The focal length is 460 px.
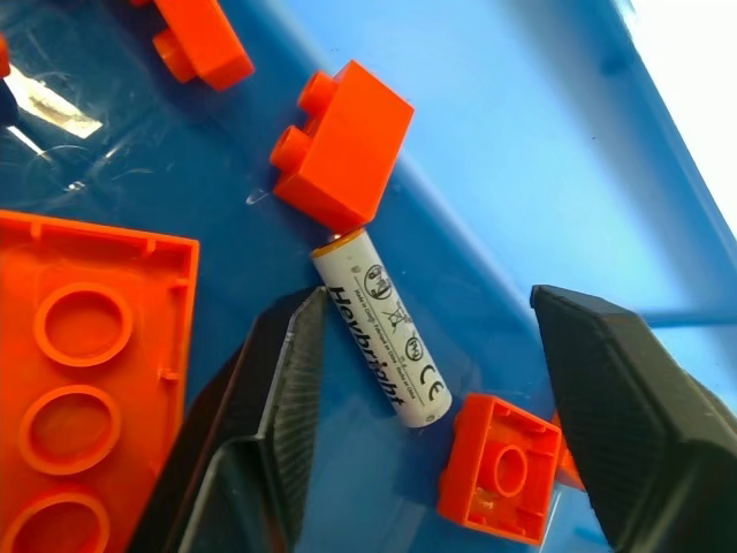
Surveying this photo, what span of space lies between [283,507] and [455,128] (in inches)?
4.25

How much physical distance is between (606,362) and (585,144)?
123 millimetres

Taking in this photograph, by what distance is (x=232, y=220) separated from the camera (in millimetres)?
96

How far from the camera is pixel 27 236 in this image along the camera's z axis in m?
0.072

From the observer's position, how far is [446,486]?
11.9 cm

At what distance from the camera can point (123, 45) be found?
8.9cm

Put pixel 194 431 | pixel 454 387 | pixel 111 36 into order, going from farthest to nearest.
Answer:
pixel 454 387 > pixel 111 36 > pixel 194 431

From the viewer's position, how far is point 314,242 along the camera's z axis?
10.6cm

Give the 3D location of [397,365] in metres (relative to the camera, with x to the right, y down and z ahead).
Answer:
(0.008, 0.021, 0.107)

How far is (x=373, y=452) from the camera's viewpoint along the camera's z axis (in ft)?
0.365

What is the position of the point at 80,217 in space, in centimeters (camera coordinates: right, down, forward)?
(-5.2, -1.1, 8.2)

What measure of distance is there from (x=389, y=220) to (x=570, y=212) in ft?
0.252

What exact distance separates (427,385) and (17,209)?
0.090 meters

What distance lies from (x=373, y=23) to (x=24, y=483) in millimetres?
123

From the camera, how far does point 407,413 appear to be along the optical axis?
111 mm

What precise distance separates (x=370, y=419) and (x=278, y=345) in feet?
0.152

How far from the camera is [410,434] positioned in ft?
0.387

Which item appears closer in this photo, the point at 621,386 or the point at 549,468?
the point at 621,386

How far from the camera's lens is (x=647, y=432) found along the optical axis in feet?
0.200

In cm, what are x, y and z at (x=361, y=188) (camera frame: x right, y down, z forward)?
(0.0, -1.9, 9.9)

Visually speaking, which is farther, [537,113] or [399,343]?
[537,113]

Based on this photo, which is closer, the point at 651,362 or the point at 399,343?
the point at 651,362

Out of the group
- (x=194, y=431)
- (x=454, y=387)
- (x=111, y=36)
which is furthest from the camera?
(x=454, y=387)
